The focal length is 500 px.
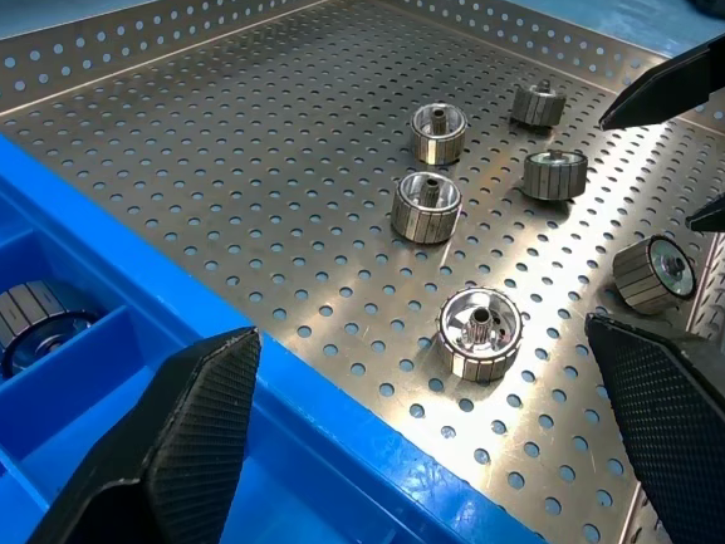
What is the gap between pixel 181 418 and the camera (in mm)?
69

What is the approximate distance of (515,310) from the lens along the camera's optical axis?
20.8 cm

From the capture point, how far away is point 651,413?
3.15 inches

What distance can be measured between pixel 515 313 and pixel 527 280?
0.059 metres

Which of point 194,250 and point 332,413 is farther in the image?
point 194,250

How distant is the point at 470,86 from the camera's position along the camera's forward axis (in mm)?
401

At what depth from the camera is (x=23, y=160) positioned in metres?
0.191

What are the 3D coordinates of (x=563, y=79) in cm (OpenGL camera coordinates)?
(17.8, 17.1, -43.0)

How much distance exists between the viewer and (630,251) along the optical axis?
0.251 m

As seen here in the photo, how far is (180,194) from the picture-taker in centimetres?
27.6

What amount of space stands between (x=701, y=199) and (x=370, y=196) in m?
0.228

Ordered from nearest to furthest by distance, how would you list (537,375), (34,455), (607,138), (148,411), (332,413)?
(148,411)
(332,413)
(34,455)
(537,375)
(607,138)

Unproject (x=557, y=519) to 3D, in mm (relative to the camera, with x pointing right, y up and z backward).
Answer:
(71, -91, -178)

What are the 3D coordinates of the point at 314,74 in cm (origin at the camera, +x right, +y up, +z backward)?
(-3.7, 15.3, -38.2)

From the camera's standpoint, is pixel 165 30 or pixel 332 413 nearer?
pixel 332 413

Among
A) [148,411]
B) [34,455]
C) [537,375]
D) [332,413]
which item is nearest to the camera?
[148,411]

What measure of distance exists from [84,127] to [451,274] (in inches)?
9.55

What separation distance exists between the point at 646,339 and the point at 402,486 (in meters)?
0.067

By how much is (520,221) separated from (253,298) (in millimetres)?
163

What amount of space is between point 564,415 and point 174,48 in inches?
14.69

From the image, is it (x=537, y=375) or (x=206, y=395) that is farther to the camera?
(x=537, y=375)

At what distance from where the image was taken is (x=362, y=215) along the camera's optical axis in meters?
0.281

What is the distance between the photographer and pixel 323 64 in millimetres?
394
